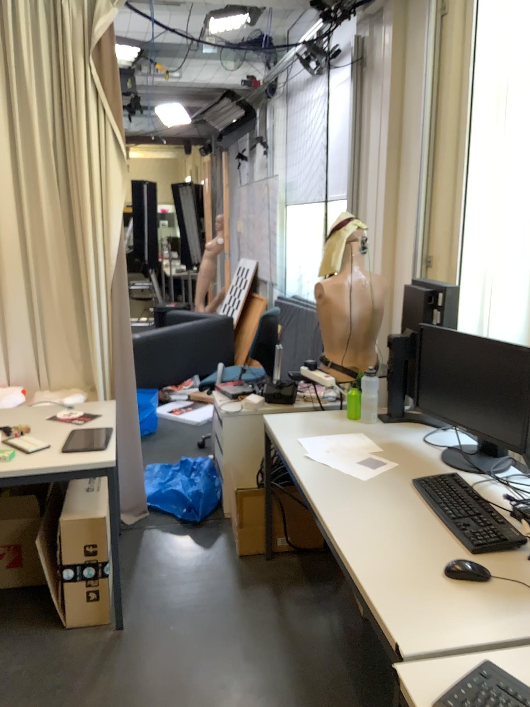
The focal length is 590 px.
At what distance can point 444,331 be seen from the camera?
234 centimetres

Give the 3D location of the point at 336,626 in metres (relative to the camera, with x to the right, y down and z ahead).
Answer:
(0.29, 1.14, 2.40)

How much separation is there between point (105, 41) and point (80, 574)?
7.94 ft

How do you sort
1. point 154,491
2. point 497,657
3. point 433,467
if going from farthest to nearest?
point 154,491
point 433,467
point 497,657

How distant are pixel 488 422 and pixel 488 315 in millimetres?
938

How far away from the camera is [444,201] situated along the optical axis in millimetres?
2760

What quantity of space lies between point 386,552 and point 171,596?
1345mm

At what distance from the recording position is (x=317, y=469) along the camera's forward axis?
84.2 inches

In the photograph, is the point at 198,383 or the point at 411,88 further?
the point at 198,383

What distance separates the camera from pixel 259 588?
2660mm

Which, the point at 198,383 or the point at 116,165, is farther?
the point at 198,383

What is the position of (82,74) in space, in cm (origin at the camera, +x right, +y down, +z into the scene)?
(-87, -130, 284)

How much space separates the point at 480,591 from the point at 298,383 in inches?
72.8

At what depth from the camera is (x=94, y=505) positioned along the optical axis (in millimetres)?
2439

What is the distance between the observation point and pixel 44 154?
2.95 metres

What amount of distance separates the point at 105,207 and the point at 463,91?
176cm

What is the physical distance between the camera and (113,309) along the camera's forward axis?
3.04 metres

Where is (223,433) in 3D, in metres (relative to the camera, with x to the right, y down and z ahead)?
(-0.23, 0.49, 3.33)

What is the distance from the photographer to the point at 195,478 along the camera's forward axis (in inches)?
135

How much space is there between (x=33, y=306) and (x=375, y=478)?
205 centimetres

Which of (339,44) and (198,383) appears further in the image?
(198,383)

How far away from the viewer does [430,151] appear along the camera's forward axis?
9.51 ft

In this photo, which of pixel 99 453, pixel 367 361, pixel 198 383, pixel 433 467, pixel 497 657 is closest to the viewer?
pixel 497 657
